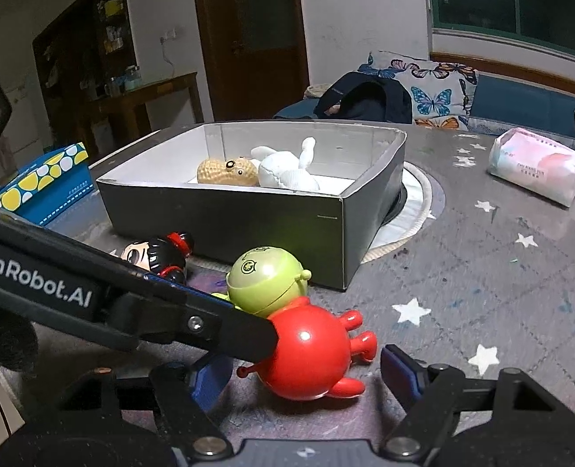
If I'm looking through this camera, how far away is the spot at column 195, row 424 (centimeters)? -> 6.1 cm
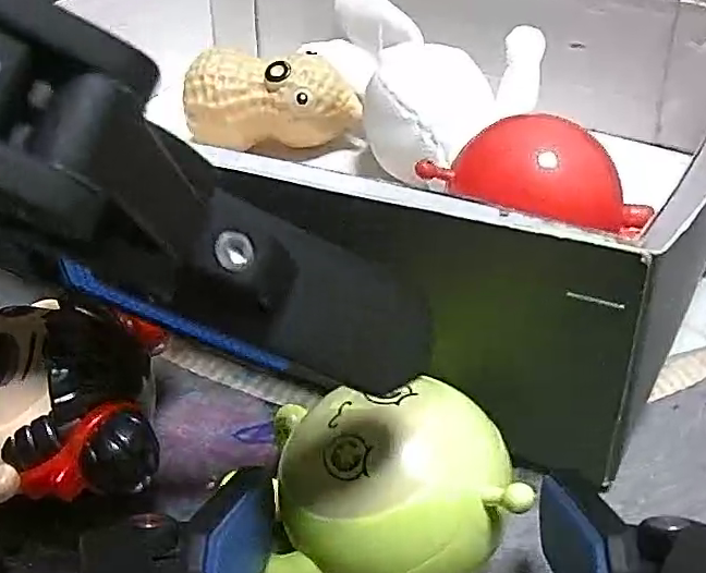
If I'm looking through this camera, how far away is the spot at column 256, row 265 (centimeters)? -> 12.4 cm
